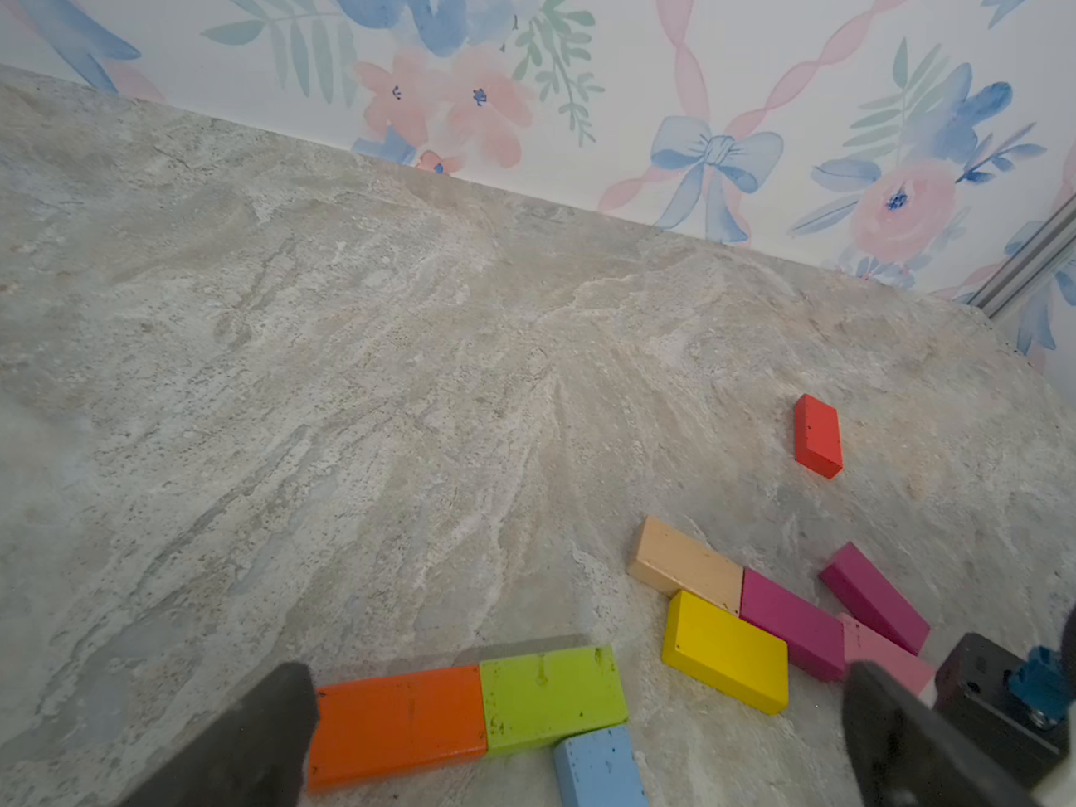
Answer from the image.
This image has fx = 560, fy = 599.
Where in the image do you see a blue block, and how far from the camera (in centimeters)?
column 606, row 795, 21 centimeters
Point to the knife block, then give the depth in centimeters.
This photo doesn't show any knife block.
